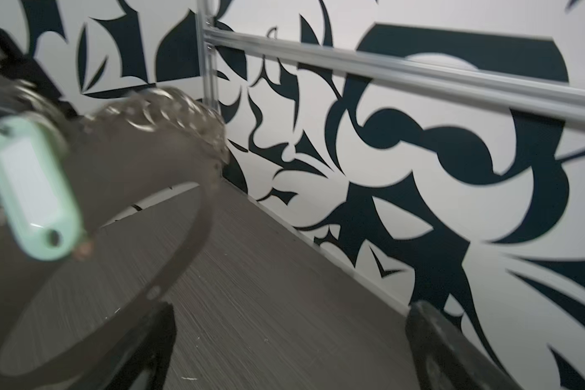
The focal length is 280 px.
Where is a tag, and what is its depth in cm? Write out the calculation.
Position in the image: (23, 149)
Endpoints: (7, 116), (68, 254)
Size in pixels = √((68 - 7)² + (254 - 116)²) = 151 px
Actual size ≈ 5.3 cm
Distance from the camera = focal length × actual size / size in pixels = 280 × 5.3 / 151 = 9.8 cm
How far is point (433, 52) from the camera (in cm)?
41.1
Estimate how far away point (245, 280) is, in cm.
57.1
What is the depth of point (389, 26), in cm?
44.4
